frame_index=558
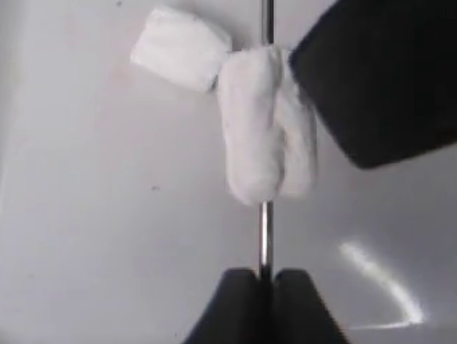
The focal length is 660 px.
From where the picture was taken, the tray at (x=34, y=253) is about 181 millimetres away.
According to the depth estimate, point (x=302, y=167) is 109 millimetres from the camera.
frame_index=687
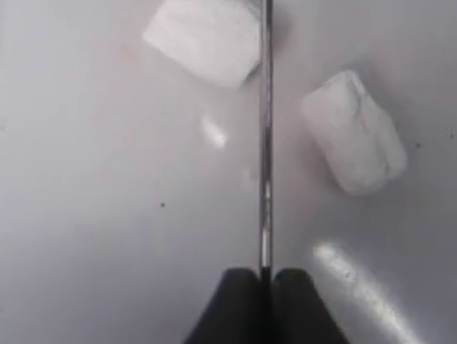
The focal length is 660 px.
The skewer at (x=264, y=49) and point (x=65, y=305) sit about 75 millimetres from each other.
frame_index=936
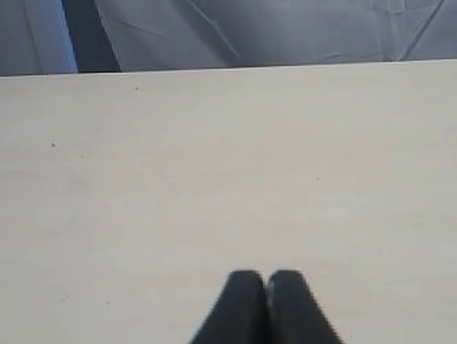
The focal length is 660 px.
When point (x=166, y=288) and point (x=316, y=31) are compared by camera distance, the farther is point (x=316, y=31).
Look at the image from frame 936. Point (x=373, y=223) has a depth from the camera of 440 millimetres.
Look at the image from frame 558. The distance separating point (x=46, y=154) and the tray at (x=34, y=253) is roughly 27 millimetres.
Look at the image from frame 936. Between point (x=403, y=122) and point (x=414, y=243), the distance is 164 millimetres.
